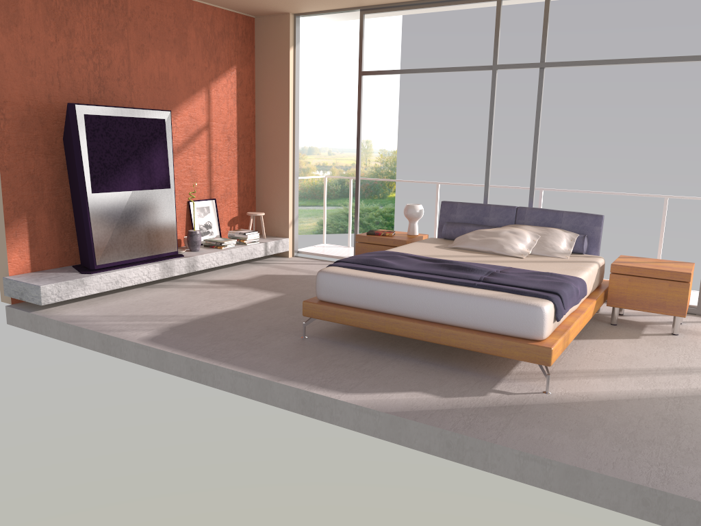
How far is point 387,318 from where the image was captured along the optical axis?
4.47m

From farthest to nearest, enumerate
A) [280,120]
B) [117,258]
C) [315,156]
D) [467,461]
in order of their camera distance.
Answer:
[315,156] > [280,120] > [117,258] > [467,461]

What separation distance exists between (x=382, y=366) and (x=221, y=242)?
358cm

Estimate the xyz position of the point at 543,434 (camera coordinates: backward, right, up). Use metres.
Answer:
(-3.36, 1.07, -0.95)

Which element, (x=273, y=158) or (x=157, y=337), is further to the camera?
(x=273, y=158)

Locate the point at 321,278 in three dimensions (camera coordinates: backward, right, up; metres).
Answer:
(-4.80, -0.23, -0.12)

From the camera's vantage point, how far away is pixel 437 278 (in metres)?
4.48

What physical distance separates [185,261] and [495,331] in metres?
3.84

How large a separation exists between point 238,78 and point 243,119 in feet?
1.71

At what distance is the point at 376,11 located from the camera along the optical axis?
23.7 ft

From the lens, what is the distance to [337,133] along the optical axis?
25564mm

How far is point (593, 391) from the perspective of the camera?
3975mm

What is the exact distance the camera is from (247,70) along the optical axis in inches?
315

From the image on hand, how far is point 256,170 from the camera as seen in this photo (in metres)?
8.37

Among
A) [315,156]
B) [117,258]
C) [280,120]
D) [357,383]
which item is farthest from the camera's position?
[315,156]

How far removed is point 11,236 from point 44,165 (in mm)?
741

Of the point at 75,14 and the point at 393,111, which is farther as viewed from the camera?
the point at 393,111

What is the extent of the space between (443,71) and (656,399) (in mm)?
4387

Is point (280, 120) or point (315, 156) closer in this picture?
point (280, 120)

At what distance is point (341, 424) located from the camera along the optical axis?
12.4 feet

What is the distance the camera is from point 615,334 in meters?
5.21

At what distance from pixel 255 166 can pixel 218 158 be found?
729mm

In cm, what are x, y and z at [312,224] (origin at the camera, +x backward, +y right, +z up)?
(-2598, -163, 163)
